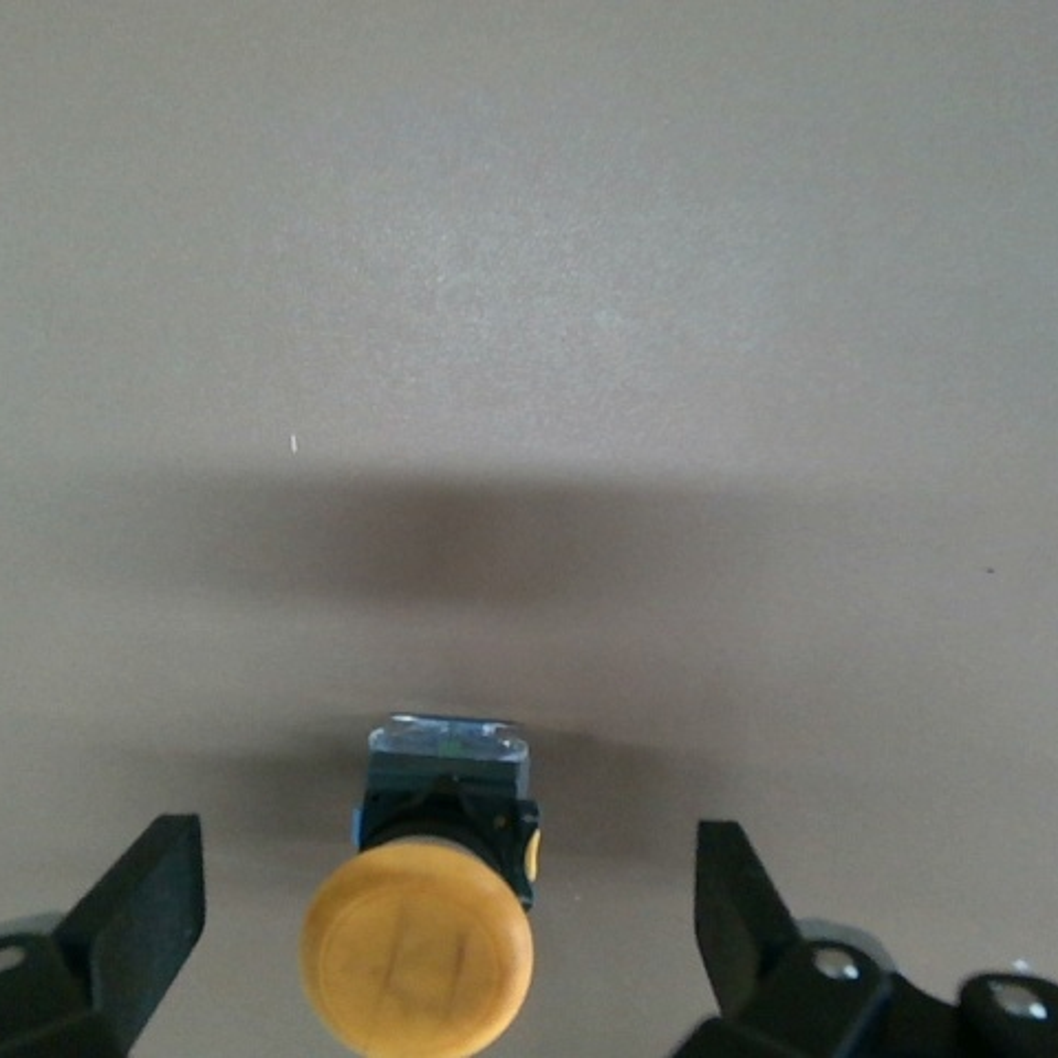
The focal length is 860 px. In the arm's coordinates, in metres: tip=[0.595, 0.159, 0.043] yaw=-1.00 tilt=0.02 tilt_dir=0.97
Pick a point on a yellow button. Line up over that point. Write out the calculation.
Yellow button: pixel (419, 951)
Going straight down, the gripper lands at: (458, 842)
Gap right in the picture ~ -0.004 m
Gap up in the picture ~ -0.003 m
Picture right, in the arm's axes = (cos(yaw), sin(yaw)) = (cos(-1.00), sin(-1.00)) = (0.540, -0.841)
Picture up, in the arm's axes = (-sin(yaw), cos(yaw)) = (0.841, 0.540)
Move = gap right * picture right + gap up * picture up = -0.004 * (0.540, -0.841) + (-0.003) * (0.841, 0.540) = (-0.005, 0.002) m
Goal = tip + move = (0.595, 0.159) + (-0.005, 0.002) = (0.590, 0.161) m
Length of the move = sqrt((-0.005)**2 + 0.002**2) = 0.005 m
Lined up before moving (within 0.02 m)? 0.005 < 0.02, so yes
